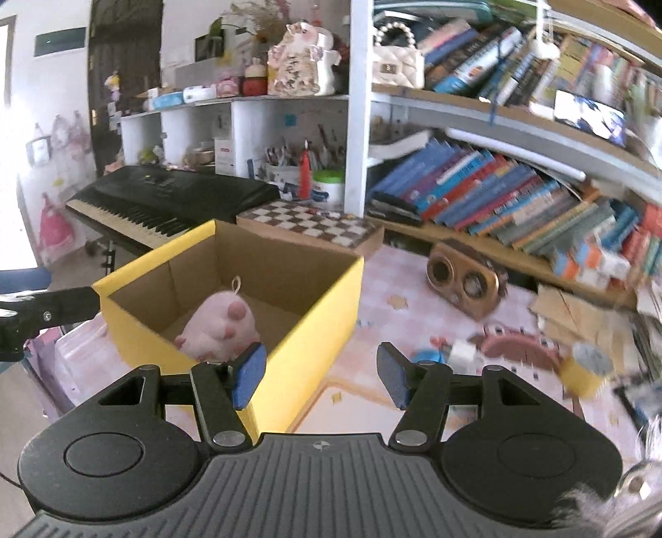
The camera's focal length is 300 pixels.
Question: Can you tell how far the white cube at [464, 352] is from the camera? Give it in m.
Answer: Approximately 0.326 m.

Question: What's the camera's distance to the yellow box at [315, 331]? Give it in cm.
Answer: Approximately 27.6 cm.

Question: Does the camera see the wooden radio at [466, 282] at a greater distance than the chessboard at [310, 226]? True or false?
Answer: False.

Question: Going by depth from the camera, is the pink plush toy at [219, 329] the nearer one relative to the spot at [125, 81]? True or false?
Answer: True.

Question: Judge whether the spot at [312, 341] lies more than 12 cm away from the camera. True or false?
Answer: True.

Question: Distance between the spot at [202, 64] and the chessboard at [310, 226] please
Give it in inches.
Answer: Approximately 36.3 in.

